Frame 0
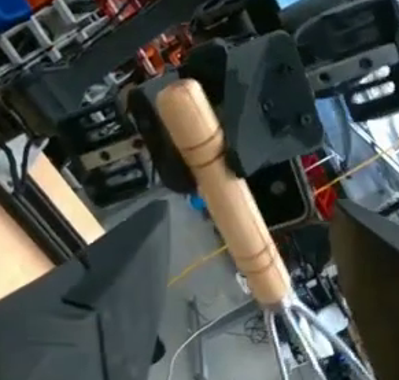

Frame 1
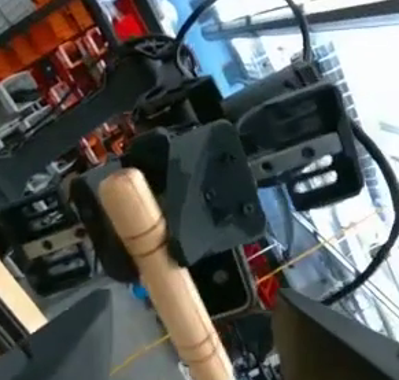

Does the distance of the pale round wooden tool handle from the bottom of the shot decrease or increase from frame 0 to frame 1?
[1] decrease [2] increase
[1]
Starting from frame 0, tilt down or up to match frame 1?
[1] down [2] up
[2]
